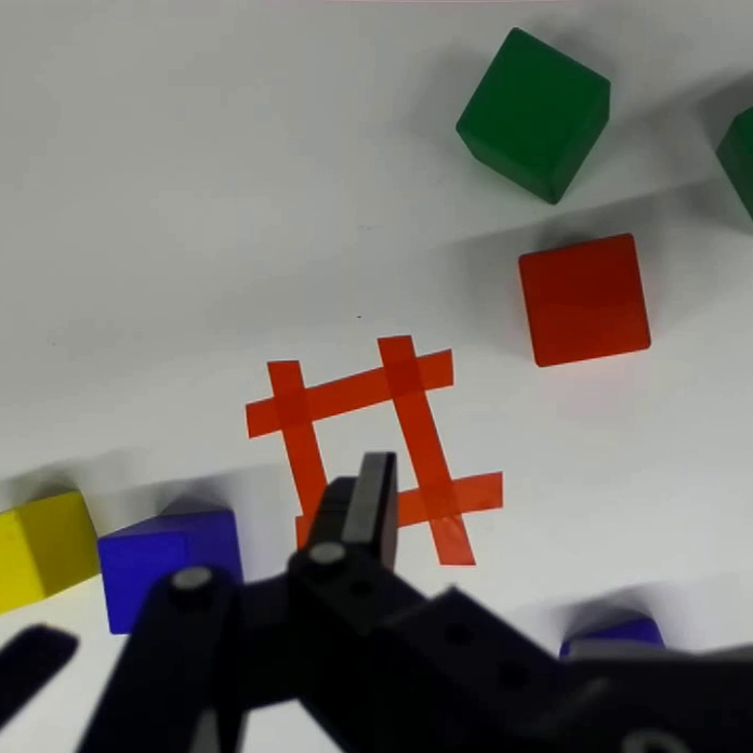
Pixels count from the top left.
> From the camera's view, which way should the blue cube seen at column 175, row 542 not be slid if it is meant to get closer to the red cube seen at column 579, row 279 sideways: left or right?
left
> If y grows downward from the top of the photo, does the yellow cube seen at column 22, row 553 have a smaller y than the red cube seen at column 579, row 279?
no
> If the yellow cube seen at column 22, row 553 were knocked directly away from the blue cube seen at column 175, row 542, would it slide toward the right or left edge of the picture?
left
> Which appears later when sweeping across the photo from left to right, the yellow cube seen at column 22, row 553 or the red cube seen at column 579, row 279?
the red cube
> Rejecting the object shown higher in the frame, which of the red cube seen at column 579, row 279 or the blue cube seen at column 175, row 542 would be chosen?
the blue cube
